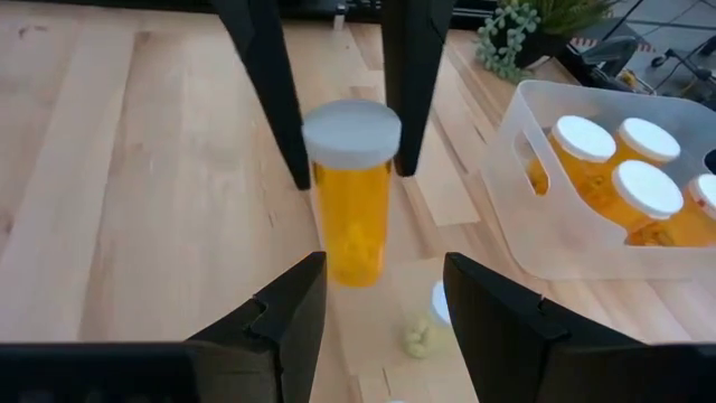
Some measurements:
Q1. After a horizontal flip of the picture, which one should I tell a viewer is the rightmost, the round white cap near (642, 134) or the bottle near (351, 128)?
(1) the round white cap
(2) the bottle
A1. 2

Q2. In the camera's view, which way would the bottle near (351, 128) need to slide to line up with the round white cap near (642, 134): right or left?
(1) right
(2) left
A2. 1

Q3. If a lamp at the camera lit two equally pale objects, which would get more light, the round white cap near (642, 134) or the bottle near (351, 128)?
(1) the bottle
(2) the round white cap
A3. 1

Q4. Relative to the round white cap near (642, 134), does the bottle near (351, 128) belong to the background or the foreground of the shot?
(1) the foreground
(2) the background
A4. 1

